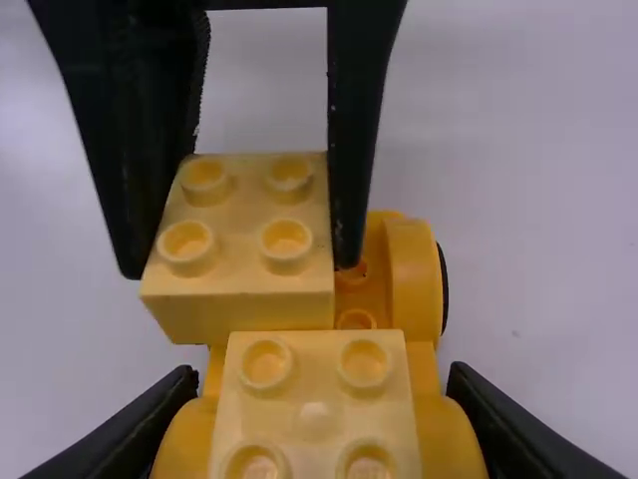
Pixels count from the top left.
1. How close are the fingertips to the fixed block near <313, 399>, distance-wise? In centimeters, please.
3.3 cm.
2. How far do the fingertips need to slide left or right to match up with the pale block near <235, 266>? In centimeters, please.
Left: 1.5 cm.
